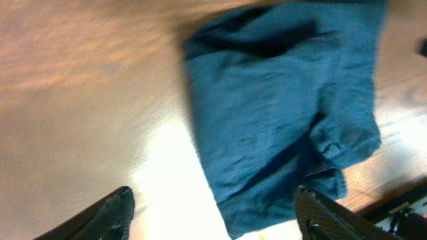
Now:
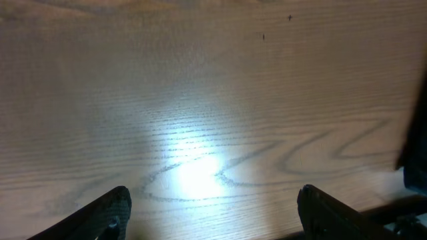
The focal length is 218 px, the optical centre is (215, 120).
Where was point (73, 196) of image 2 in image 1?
out of view
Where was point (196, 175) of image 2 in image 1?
[165, 214]
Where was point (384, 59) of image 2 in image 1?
hidden
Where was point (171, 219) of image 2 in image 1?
out of view
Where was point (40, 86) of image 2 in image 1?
out of view
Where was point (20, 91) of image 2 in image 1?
out of view
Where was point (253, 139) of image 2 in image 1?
hidden
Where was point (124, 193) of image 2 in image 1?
on the gripper
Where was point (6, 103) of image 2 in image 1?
out of view
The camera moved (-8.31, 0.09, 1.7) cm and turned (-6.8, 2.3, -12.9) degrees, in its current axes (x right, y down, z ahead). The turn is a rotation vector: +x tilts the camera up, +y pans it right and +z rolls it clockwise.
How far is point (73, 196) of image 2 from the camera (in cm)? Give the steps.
In image 1: out of view, so can't triangulate
Estimated depth ~ 27.2 cm
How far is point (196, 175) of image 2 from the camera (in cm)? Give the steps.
In image 1: (165, 214)
Lens distortion: small
Without the rotation = (165, 214) rotated by (6.8, -2.3, 12.9) degrees = (141, 172)
Disparity in x = 141 - 196 = -55 px
Pixels from centre = 141 - 215 = -74 px
Depth = (focal length * move right - pixels from centre * move ahead) / disparity = (218 * (-8.31) - (-74) * 1.7) / (-55) = (-1811.58 - (-125.8)) / (-55) = -1685.78 / (-55) = 30.7 cm
